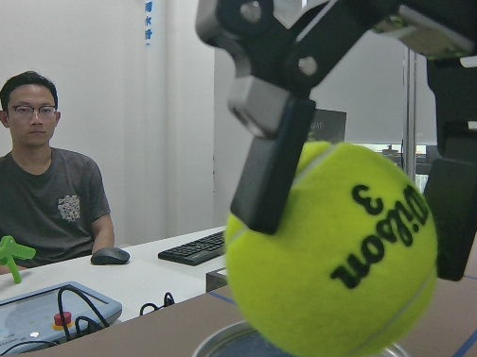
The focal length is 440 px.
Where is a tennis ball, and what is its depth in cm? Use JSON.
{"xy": [333, 286], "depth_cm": 11.6}
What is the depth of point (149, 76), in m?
2.499
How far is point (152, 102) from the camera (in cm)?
250.5
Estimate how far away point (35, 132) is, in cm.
148.9
